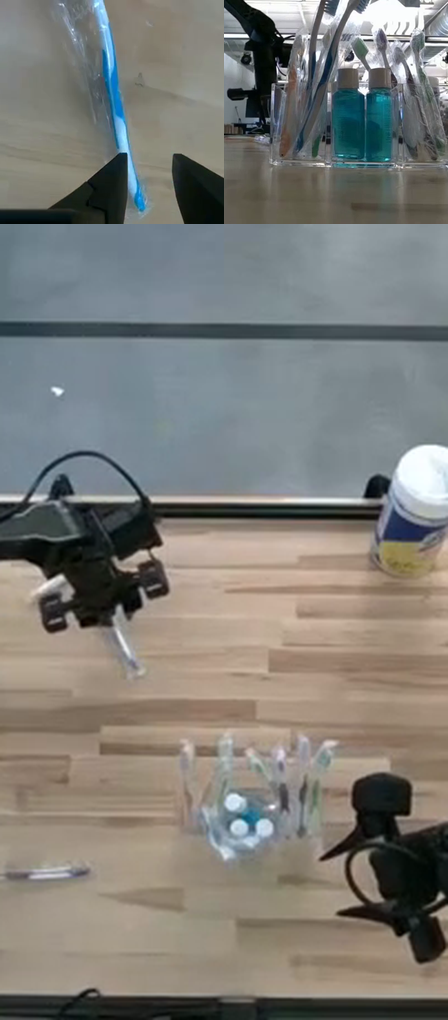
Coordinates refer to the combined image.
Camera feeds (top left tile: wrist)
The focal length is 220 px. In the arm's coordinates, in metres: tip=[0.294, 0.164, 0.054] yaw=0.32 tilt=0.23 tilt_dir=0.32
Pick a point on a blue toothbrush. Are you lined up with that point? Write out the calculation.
Blue toothbrush: at (115, 109)
Going straight down, the gripper lands at: (130, 135)
Gap right in the image ≈ -0.010 m
Gap up in the image ≈ 0.018 m
Image right, in the arm's axes = (cos(yaw), sin(yaw)) = (cos(0.32), sin(0.32)) = (0.949, 0.315)
Image up, in the arm's axes = (-sin(yaw), cos(yaw)) = (-0.315, 0.949)
Move = gap right × image right + gap up × image up = -0.010 × (0.949, 0.315) + 0.018 × (-0.315, 0.949) = (-0.015, 0.014) m
Goal = tip + move = (0.294, 0.164) + (-0.015, 0.014) = (0.279, 0.178) m
Length of the move = √((-0.015)² + 0.014²) = 0.021 m
Lined up (within 0.02 m)? 0.021 ≥ 0.02, so no
